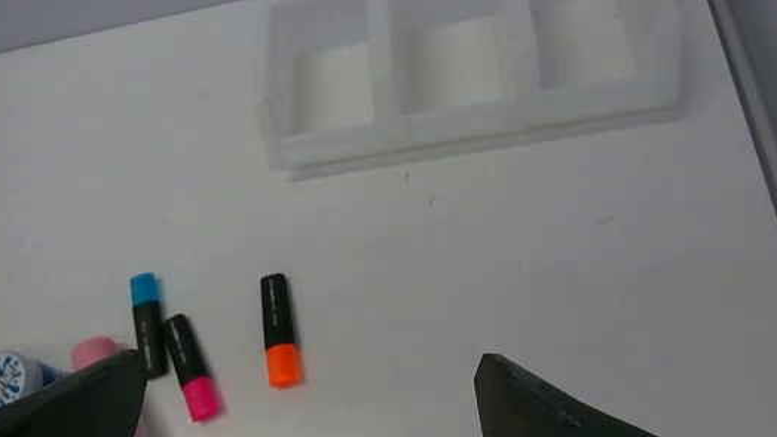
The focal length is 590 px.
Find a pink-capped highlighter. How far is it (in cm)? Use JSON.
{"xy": [192, 369], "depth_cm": 51.6}
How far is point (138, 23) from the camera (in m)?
0.754
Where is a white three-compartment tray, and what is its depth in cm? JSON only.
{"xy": [473, 121], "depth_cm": 52.1}
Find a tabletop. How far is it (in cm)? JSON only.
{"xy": [554, 266], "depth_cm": 48.2}
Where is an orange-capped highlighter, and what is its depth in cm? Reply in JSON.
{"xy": [277, 330], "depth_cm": 50.9}
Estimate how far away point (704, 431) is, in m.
0.407
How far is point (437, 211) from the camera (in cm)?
53.1
